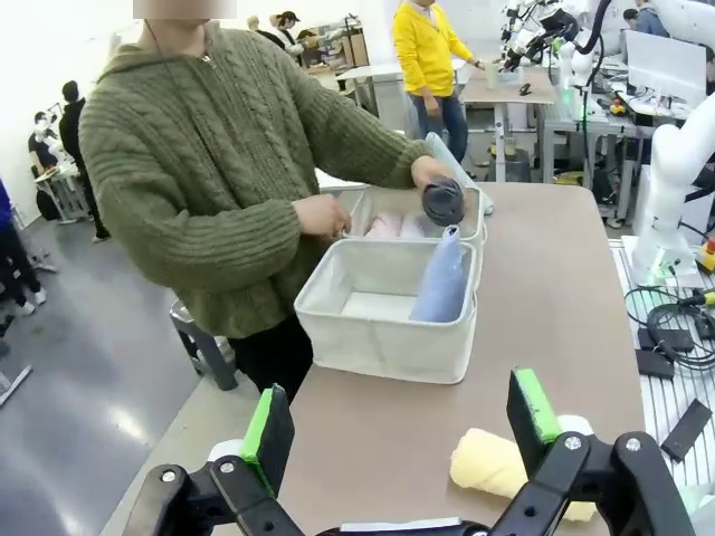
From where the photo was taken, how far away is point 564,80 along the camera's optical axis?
2157mm

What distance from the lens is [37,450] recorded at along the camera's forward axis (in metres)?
1.634

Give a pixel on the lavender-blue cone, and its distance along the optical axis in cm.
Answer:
(439,279), 66.3 cm

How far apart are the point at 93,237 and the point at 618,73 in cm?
535.0

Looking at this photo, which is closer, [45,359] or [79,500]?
[79,500]

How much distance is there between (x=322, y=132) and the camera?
2.822 ft

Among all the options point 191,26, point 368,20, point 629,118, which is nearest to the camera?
point 191,26

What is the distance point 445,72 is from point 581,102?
90.6 centimetres

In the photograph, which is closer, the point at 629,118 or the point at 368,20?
the point at 629,118

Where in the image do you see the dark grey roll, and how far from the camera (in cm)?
(441, 202), 83.2 cm

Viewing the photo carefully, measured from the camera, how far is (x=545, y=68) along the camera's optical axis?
2573 millimetres

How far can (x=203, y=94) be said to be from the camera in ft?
2.043

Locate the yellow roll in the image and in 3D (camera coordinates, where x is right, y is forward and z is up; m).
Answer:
(503, 467), at (0.184, 0.445, -0.242)

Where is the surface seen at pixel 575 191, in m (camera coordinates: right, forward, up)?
(0.660, 1.078, 0.246)

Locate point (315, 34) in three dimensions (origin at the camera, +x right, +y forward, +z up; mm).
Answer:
(-463, 4099, 2756)

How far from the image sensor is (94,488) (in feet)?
4.740

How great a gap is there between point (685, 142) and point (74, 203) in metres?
5.386

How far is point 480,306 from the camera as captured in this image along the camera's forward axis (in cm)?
78.2

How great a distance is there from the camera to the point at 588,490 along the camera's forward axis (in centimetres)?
8.6

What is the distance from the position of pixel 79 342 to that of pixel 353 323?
2.622m
